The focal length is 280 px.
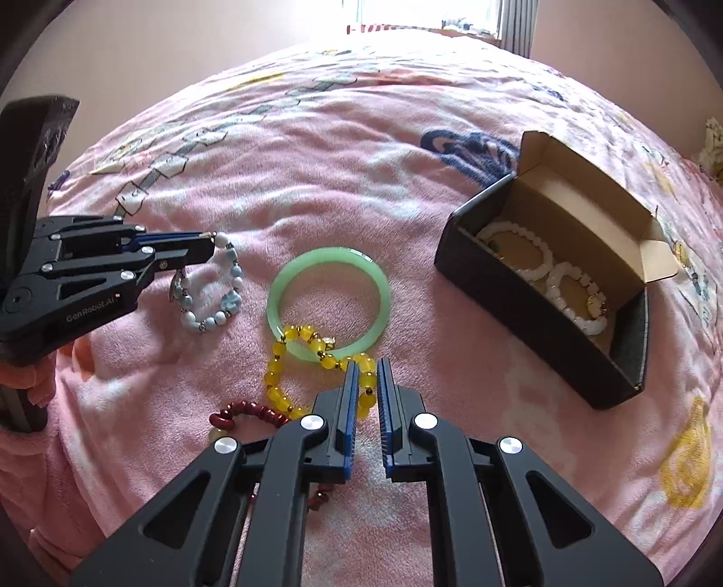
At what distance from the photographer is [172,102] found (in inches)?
16.12

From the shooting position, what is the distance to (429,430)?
0.07 meters

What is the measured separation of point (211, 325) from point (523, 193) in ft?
0.79

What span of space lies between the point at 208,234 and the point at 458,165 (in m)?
0.22

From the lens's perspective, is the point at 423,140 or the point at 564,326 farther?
the point at 423,140

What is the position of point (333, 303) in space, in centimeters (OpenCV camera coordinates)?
(-1.8, 0.3, 16.3)

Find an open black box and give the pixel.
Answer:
(542, 289)

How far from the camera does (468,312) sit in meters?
0.15

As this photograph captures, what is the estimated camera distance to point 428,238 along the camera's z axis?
0.605ft

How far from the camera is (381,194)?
21.0 centimetres

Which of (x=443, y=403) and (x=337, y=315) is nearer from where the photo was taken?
(x=443, y=403)

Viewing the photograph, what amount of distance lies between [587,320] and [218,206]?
12.03 inches

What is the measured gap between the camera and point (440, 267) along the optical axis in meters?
0.16

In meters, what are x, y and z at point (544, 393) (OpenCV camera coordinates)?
(0.101, 0.054, 0.126)

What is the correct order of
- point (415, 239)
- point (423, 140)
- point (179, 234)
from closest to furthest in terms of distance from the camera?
1. point (179, 234)
2. point (415, 239)
3. point (423, 140)

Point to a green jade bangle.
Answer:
(329,307)

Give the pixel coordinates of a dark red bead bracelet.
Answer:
(253, 413)

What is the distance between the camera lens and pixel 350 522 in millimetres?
99

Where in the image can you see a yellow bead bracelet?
(289, 356)

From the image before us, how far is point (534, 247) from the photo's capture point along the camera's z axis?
184 mm

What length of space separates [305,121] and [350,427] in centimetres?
32.8
